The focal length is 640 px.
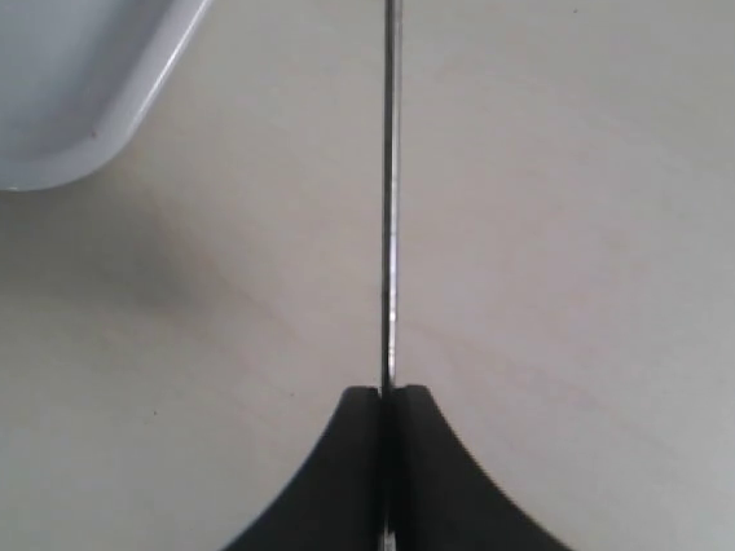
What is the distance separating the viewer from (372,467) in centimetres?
8.8

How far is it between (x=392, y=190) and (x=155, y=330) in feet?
0.22

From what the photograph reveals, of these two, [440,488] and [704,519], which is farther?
[704,519]

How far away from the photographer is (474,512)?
0.248 feet

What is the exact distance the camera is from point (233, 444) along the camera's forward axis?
0.527ft

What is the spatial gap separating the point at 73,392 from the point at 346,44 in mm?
107

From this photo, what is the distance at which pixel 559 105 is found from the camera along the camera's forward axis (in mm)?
154

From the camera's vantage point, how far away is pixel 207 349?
15.8 centimetres

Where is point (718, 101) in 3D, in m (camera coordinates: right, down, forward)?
(0.086, -0.043, 0.155)

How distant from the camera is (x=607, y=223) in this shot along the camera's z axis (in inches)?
6.21

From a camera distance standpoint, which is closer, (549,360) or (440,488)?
(440,488)

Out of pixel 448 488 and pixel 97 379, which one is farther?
pixel 97 379

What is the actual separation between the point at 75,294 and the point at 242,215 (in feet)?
0.14

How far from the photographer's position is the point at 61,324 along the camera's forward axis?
15.6 cm

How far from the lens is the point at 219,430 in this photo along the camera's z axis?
0.526 feet

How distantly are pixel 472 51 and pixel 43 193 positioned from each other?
0.11m

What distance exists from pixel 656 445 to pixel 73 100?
0.542 ft

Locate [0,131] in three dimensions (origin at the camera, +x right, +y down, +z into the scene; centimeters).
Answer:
(-8.4, -3.3, 14.9)

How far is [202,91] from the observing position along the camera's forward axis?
0.15 metres

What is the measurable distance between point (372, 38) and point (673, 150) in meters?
0.08

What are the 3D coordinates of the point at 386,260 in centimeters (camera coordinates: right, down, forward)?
(0.5, -0.4, 15.6)
